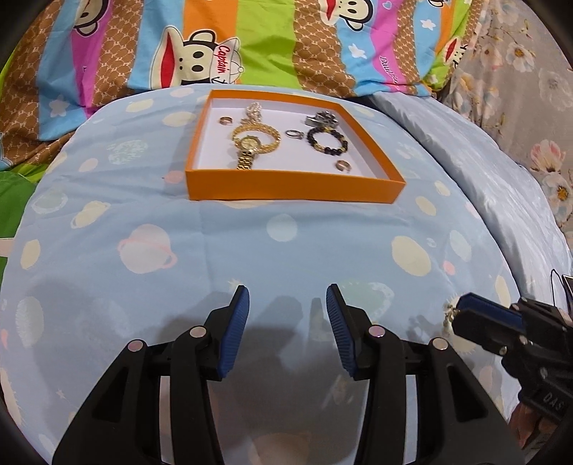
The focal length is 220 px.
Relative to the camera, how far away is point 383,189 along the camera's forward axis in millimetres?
200

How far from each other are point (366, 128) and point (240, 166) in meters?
0.270

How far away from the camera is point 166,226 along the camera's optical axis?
153 millimetres

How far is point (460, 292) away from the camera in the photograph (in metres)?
0.171

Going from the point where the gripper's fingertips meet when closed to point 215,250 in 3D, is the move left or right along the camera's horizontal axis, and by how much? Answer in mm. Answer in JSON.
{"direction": "left", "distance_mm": 50}

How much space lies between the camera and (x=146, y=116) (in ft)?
0.800

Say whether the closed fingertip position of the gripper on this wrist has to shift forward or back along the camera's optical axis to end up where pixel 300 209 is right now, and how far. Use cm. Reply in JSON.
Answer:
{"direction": "forward", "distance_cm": 5.6}

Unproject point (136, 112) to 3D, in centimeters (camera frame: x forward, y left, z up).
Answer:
(24.8, 23.4, 18.7)

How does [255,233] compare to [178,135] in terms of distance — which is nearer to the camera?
[255,233]

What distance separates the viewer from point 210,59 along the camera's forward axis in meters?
0.354

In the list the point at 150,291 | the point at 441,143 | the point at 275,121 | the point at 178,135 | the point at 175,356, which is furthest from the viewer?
the point at 441,143

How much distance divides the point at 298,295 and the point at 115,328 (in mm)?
127

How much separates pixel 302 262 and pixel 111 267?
143 millimetres

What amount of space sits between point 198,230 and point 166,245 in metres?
0.027

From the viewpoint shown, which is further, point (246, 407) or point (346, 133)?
point (346, 133)

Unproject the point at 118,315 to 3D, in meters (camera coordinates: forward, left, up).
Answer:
(0.105, 0.110, -0.054)

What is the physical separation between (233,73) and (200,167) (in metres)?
0.358

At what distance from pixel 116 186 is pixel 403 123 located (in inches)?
21.09

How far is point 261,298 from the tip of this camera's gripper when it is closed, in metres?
0.019

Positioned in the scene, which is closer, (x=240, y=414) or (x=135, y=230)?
(x=240, y=414)

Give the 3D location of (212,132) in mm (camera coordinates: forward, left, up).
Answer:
(237, 89, 121)

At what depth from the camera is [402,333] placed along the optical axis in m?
0.137

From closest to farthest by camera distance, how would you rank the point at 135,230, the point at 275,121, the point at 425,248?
the point at 135,230 → the point at 425,248 → the point at 275,121

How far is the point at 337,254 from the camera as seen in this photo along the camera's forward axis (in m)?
0.169

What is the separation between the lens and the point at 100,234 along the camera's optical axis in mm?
133

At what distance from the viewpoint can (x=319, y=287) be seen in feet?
0.492

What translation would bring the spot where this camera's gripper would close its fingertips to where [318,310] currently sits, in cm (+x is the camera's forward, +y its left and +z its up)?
(0.9, -2.2, -1.7)
